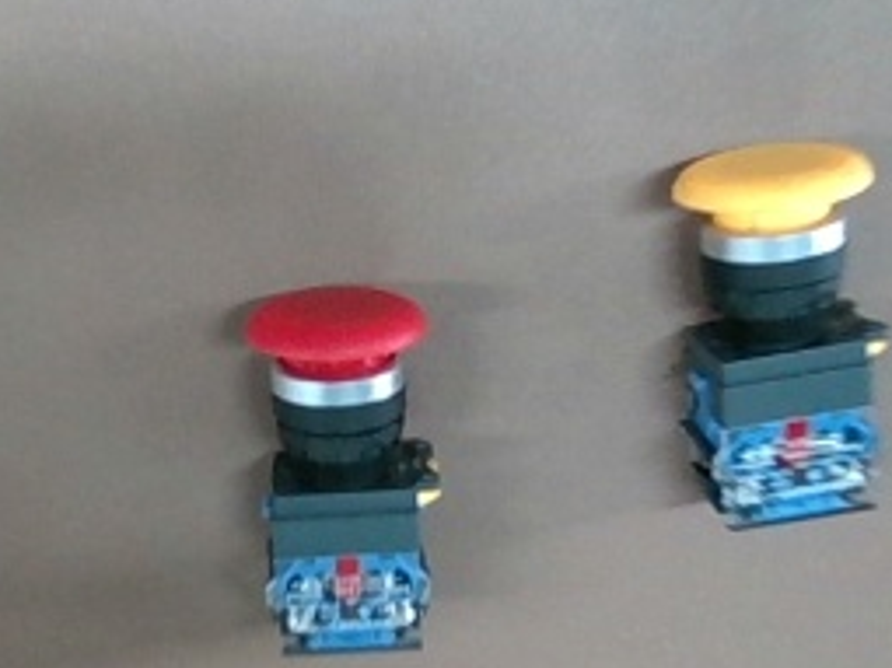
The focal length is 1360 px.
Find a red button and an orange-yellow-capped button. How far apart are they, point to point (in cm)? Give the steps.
Red button: pixel (316, 330), depth ≈ 28.1 cm
Orange-yellow-capped button: pixel (781, 183), depth ≈ 26.6 cm
Gap in the image plane ≈ 9.6 cm
Depth gap = 28.1 - 26.6 = 1.5 cm
Straight-line distance = √(gap in the image plane² + depth gap²) = √(9.6² + 1.5²) = 9.7 cm
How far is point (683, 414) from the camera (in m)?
0.313
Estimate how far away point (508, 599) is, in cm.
33.0
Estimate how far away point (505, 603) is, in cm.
33.0
